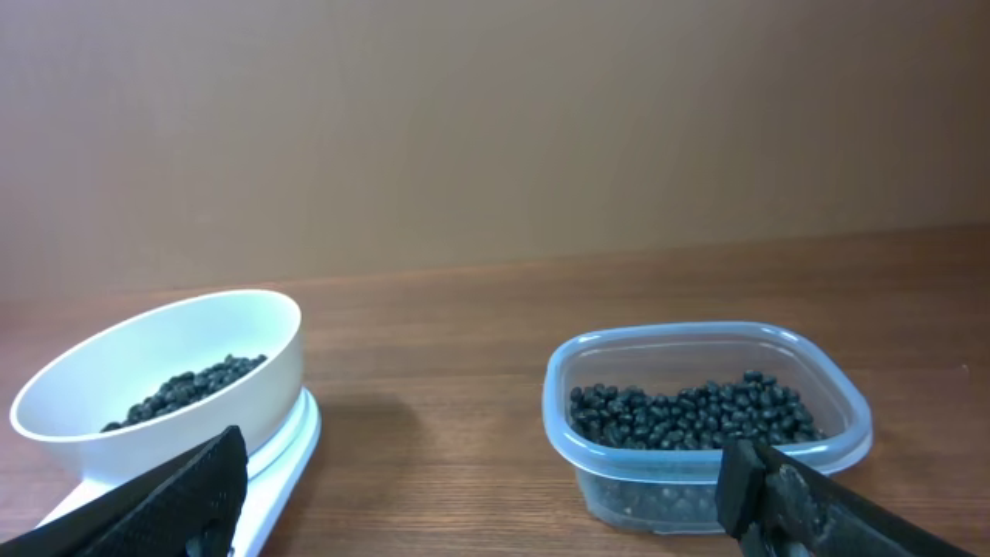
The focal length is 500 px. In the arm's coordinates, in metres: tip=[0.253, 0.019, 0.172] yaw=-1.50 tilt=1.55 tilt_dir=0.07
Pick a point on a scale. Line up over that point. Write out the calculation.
Scale: at (276, 463)
Spot straight below the gripper: below the image
Gap right in the image ≈ -0.166 m
Gap up in the image ≈ 0.175 m
Image right, in the arm's axes = (cos(yaw), sin(yaw)) = (cos(-1.50), sin(-1.50)) = (0.071, -0.997)
Image up, in the arm's axes = (-sin(yaw), cos(yaw)) = (0.997, 0.071)
Move = gap right × image right + gap up × image up = -0.166 × (0.071, -0.997) + 0.175 × (0.997, 0.071) = (0.163, 0.178) m
Goal = tip + move = (0.253, 0.019) + (0.163, 0.178) = (0.416, 0.197) m
Distance to move = √(0.163² + 0.178²) = 0.241 m
Lined up to begin with (within 0.02 m)? 0.241 ≥ 0.02, so no
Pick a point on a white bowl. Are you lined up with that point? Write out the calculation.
White bowl: at (180, 338)
Spot straight below the gripper: below the image
Gap right in the image ≈ -0.264 m
Gap up in the image ≈ 0.263 m
Image right, in the arm's axes = (cos(yaw), sin(yaw)) = (cos(-1.50), sin(-1.50)) = (0.071, -0.997)
Image up, in the arm's axes = (-sin(yaw), cos(yaw)) = (0.997, 0.071)
Move = gap right × image right + gap up × image up = -0.264 × (0.071, -0.997) + 0.263 × (0.997, 0.071) = (0.243, 0.282) m
Goal = tip + move = (0.253, 0.019) + (0.243, 0.282) = (0.496, 0.301) m
Distance to move = √(0.243² + 0.282²) = 0.372 m
Lined up (within 0.02 m)? 0.372 ≥ 0.02, so no
